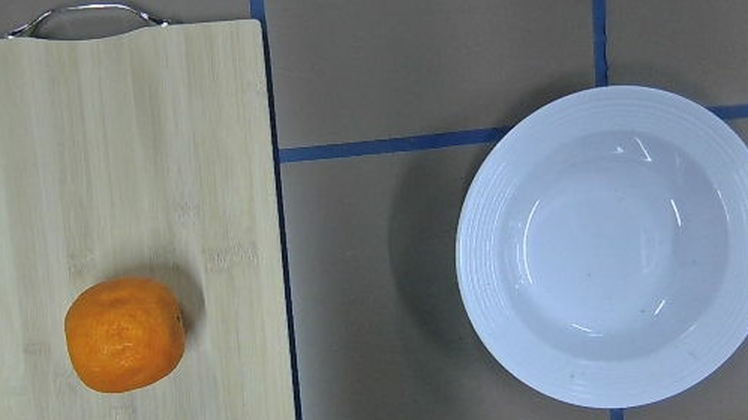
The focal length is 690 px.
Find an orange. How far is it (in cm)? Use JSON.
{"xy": [125, 321], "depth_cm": 43.5}
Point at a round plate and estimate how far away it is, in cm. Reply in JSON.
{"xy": [618, 231], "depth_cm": 50.7}
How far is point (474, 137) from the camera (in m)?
0.501
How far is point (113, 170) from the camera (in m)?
0.486
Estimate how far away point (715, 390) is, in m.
0.526
